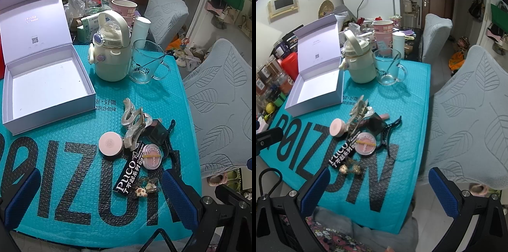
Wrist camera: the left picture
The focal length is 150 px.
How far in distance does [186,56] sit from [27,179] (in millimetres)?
2165

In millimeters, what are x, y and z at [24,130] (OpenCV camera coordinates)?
(-236, 10, 286)

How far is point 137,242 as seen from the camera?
233mm

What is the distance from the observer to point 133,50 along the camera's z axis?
0.34 meters

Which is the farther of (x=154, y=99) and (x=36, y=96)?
(x=154, y=99)

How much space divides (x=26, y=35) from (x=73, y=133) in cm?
34.6

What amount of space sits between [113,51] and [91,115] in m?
0.16

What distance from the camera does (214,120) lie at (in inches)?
16.82

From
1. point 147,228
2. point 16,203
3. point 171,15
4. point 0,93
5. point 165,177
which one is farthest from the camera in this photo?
point 171,15

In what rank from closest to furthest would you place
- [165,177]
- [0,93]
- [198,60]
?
[165,177]
[0,93]
[198,60]

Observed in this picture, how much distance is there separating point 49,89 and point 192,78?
53.4 cm

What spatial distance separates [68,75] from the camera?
0.39 m

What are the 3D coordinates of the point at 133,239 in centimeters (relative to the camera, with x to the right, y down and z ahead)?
(2.7, 23.1, 23.5)

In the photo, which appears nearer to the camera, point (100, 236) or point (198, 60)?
point (100, 236)

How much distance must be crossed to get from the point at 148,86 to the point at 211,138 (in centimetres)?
26.3

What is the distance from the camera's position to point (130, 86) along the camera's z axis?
1.361ft

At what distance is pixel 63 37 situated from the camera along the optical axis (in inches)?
14.27

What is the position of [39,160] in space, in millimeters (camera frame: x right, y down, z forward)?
(-185, 78, 274)

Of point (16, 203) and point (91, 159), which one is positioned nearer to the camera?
point (16, 203)

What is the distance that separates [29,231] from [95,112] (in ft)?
1.05

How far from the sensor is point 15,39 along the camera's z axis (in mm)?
295

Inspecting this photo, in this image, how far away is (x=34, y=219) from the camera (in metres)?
0.21

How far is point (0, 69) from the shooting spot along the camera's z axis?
1.046ft
